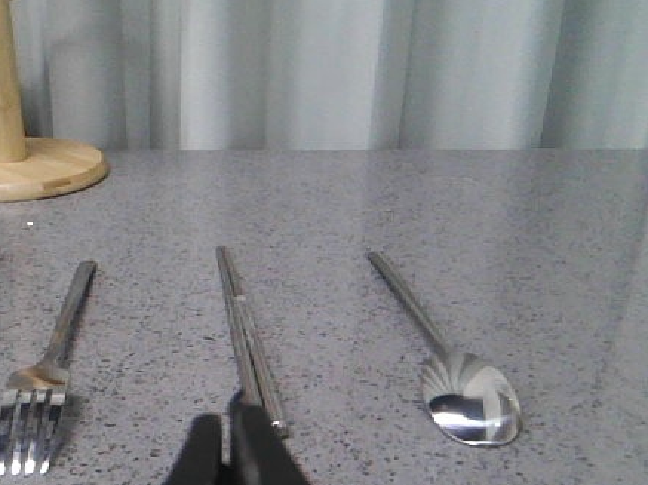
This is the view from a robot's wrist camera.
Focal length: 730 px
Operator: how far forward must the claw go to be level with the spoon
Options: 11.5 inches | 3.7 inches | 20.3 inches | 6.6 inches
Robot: 6.6 inches
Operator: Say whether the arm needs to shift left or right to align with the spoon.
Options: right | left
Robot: right
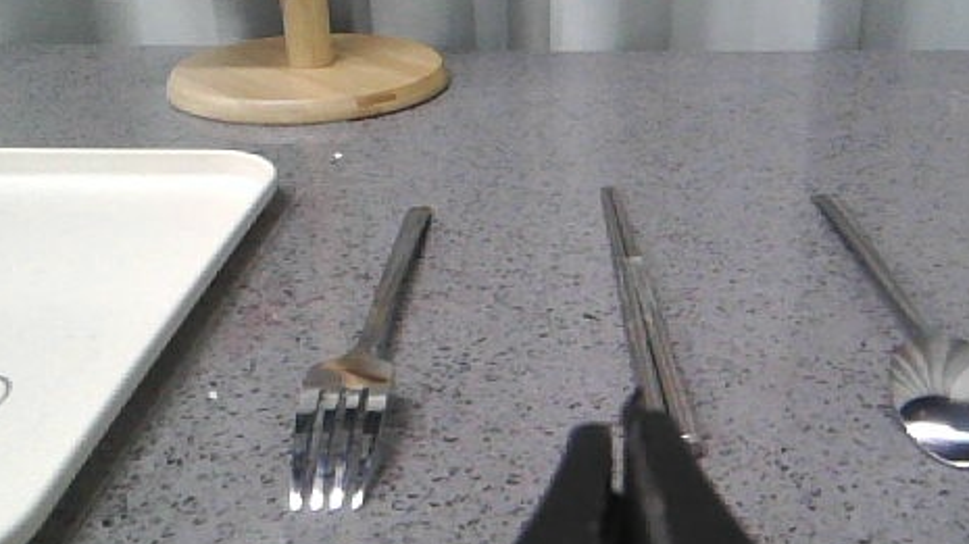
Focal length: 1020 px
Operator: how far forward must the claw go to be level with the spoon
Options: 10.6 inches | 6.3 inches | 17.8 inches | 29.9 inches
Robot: 6.3 inches
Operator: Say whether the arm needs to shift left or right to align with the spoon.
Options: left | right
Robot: right
